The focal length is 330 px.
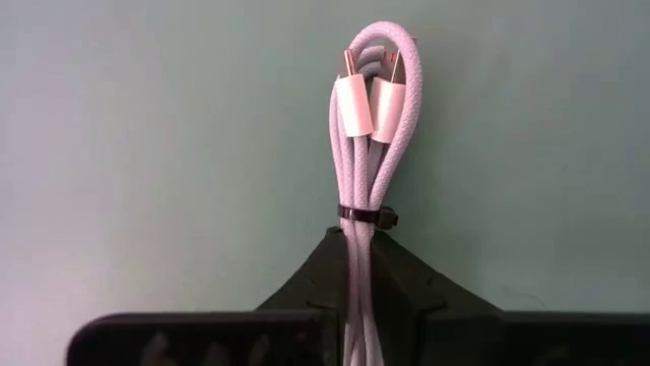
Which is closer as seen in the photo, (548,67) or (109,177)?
(548,67)

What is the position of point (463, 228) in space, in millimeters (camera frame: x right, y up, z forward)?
(41, -13, 99)

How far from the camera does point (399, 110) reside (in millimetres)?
90

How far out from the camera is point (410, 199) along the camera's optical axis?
0.102 meters

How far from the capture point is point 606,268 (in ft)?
0.304

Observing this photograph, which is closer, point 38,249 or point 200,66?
point 200,66

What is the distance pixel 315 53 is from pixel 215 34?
0.034 meters

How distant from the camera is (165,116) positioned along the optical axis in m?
0.115

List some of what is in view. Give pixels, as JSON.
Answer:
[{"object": "white USB-C cable", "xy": [371, 122]}]

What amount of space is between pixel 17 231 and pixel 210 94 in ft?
0.354

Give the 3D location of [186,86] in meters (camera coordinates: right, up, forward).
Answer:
(-0.048, 0.034, 0.112)

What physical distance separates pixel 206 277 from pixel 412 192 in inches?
3.16

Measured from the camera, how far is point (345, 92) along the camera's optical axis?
0.297ft

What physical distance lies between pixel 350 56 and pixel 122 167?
0.093 meters

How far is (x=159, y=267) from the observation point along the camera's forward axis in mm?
125

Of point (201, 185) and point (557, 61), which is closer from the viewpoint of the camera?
point (557, 61)

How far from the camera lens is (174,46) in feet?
0.363

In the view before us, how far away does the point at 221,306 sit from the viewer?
4.83 inches
